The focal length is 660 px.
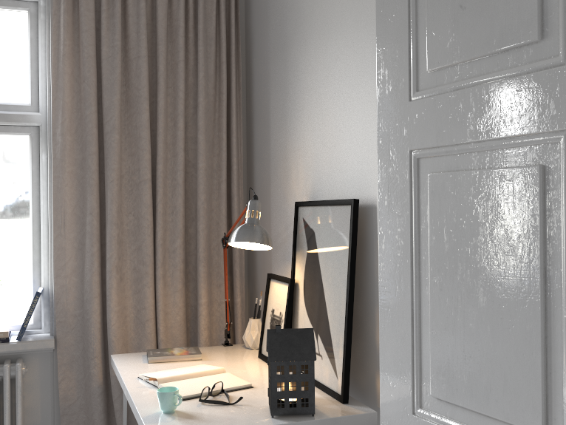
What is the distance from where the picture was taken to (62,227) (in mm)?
2804

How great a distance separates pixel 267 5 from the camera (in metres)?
2.87

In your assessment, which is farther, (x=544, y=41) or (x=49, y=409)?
(x=49, y=409)

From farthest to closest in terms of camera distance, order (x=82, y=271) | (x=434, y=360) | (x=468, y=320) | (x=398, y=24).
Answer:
(x=82, y=271) → (x=398, y=24) → (x=434, y=360) → (x=468, y=320)

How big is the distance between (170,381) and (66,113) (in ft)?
4.19

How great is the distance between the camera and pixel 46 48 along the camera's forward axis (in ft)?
9.64

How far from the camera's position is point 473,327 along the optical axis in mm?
1334

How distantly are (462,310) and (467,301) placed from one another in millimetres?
25

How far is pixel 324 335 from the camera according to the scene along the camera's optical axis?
2131 millimetres

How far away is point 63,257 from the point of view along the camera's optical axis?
2.81m

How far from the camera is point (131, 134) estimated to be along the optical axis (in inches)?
114

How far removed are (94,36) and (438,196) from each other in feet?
6.42

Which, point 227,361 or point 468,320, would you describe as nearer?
point 468,320

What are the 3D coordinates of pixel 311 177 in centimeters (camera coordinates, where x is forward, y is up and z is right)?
(242, 13, 11)

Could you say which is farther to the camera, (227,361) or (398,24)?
(227,361)

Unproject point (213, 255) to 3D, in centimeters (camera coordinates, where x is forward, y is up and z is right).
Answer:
(300, -20, -32)

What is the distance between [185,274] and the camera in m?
3.00

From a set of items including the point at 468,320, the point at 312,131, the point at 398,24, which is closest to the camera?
the point at 468,320

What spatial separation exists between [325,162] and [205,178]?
2.70 ft

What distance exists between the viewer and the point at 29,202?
2944 millimetres

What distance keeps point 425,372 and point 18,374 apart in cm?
190

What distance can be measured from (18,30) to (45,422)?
174 centimetres

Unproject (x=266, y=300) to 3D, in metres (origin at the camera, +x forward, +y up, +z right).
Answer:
(2.59, -0.35, -0.07)
